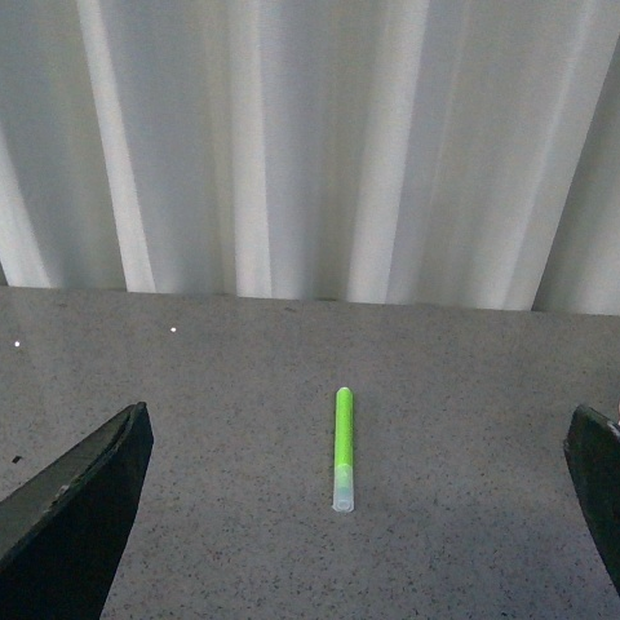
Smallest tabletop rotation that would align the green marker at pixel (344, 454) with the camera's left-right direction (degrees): 86
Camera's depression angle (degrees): 31
